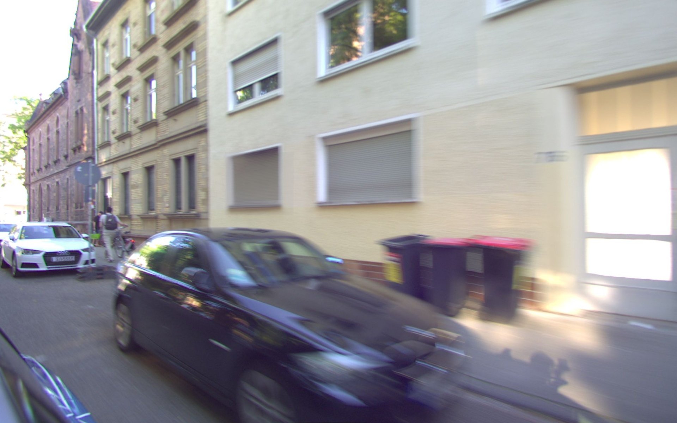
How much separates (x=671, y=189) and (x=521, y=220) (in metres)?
1.68

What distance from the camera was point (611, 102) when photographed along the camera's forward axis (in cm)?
585

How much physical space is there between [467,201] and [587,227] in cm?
161

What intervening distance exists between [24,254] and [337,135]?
855 centimetres

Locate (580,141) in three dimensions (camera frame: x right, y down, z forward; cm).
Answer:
(343, -92, 486)

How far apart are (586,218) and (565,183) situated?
646mm

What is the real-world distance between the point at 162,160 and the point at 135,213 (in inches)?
141

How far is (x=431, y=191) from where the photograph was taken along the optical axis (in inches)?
236

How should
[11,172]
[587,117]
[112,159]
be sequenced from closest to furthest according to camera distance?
[587,117], [112,159], [11,172]

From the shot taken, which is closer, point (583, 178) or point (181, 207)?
point (583, 178)

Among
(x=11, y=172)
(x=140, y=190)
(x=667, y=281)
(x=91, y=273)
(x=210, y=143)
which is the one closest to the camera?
(x=667, y=281)

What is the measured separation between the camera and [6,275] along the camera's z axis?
985 cm

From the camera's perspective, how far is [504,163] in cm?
524

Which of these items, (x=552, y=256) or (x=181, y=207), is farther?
(x=181, y=207)

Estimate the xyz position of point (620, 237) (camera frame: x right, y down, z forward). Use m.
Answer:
(3.83, 0.35, 4.69)

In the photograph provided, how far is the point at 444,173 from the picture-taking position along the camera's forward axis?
5.83 metres

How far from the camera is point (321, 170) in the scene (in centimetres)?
775

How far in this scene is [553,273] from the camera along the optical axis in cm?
479

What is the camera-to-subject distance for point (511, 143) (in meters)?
5.15

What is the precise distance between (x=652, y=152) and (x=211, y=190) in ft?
32.9

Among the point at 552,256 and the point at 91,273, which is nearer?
the point at 552,256

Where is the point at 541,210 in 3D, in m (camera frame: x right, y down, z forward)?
(2.90, 0.00, 4.91)

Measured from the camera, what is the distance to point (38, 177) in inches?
1191
